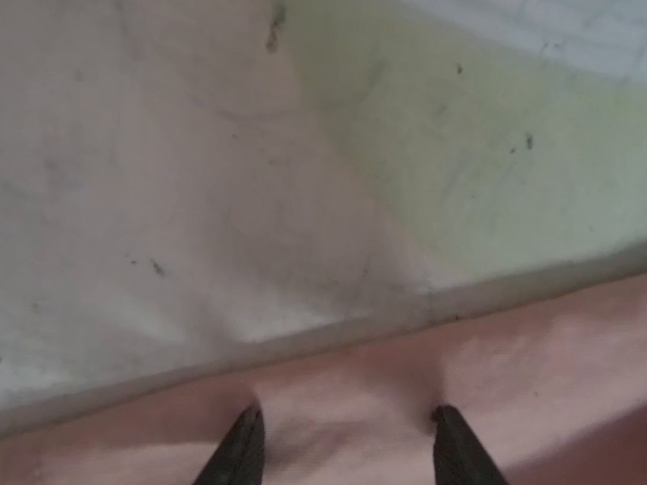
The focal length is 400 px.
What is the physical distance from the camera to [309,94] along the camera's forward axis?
79mm

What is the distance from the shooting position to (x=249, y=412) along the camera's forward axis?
95 millimetres

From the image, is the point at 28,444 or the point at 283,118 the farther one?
the point at 28,444

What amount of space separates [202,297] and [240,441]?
2.9 cm

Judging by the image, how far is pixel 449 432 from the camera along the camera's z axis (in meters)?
0.086

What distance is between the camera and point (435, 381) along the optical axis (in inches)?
4.04

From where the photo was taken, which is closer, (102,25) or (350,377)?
(102,25)

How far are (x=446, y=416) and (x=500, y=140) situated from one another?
0.058 meters

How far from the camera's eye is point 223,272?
92 mm

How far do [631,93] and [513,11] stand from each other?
0.035 metres

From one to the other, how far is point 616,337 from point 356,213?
7.6 centimetres

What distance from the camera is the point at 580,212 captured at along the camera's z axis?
9.4 centimetres

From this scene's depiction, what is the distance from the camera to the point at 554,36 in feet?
0.255

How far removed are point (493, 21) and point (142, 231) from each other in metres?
0.083

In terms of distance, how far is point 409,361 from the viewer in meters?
0.101

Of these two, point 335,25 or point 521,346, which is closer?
point 335,25

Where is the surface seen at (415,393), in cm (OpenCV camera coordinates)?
(2.4, 3.5, 10.3)

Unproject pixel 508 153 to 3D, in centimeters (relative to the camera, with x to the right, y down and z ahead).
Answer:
(4.2, -1.9, 8.7)

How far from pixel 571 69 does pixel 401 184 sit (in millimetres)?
44

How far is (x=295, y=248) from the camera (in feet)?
0.299

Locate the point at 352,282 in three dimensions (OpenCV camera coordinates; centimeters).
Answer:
(0.7, 0.9, 9.6)
